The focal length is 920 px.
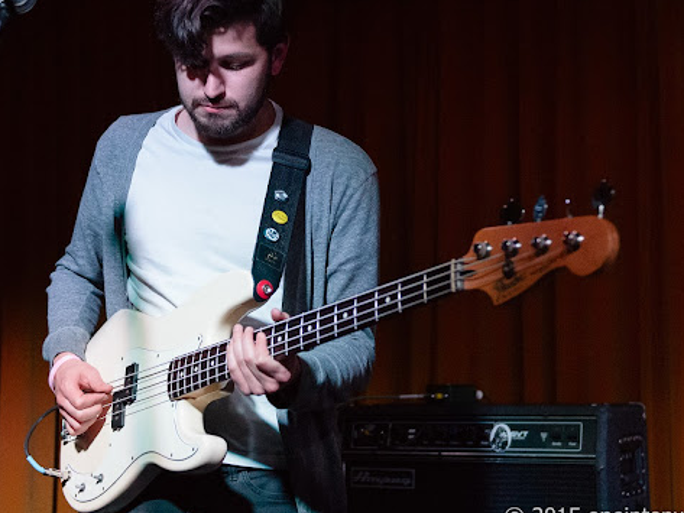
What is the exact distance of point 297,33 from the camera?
15.5 feet

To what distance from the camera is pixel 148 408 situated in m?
1.65

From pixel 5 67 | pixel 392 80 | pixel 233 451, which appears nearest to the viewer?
pixel 233 451

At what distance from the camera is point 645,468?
2.41m

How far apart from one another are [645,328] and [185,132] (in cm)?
253

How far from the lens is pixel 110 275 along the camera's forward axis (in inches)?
69.6

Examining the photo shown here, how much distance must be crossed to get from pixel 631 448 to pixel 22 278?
241 cm

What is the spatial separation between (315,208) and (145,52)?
286cm

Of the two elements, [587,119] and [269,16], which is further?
[587,119]

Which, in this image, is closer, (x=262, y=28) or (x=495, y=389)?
(x=262, y=28)

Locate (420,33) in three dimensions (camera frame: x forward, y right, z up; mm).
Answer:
(4496, 382, 1091)

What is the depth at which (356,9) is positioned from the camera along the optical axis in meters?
4.70

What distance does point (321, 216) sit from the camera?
171 centimetres

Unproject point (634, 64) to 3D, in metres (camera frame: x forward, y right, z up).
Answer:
(3.95, 1.25, 0.83)

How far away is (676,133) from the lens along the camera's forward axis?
12.5ft

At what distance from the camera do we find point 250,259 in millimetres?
1680

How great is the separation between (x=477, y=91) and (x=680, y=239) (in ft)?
3.81

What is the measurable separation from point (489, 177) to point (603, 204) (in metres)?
2.97

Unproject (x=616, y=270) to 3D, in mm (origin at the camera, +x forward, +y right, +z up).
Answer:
(3876, 1151, -60)

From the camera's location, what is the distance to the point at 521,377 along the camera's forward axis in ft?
13.4

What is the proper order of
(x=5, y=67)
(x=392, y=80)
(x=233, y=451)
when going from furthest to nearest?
(x=392, y=80), (x=5, y=67), (x=233, y=451)

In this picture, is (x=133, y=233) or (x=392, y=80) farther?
(x=392, y=80)

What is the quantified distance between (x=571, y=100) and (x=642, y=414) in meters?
1.98
